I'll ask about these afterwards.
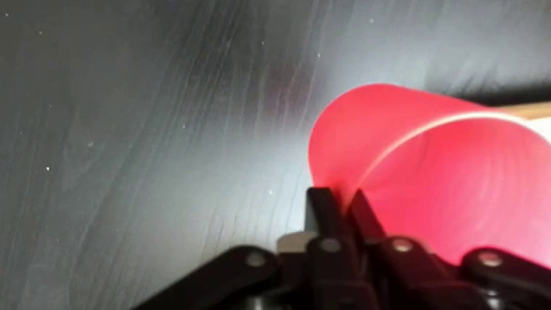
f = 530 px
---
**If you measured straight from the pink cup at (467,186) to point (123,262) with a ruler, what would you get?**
212 millimeters

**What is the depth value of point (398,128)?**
162 millimeters

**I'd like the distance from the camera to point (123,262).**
327 millimeters

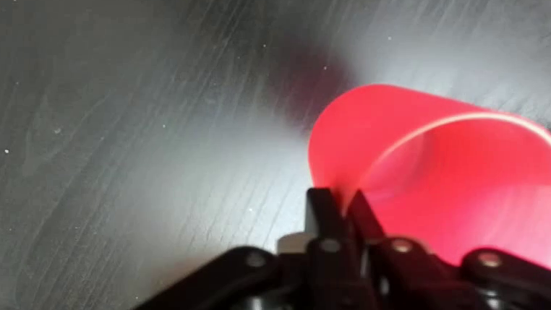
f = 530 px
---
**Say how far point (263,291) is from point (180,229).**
187 millimeters

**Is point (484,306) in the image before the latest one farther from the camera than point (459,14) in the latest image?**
no

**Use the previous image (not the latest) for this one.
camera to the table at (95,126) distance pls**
308 millimeters

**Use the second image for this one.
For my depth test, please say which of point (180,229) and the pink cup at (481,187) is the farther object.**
point (180,229)

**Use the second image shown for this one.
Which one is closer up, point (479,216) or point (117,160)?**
point (479,216)

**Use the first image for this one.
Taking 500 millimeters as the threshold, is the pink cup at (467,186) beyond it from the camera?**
no

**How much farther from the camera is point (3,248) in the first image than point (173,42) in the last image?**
46 millimeters

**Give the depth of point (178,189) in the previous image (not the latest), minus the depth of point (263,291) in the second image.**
206 millimeters

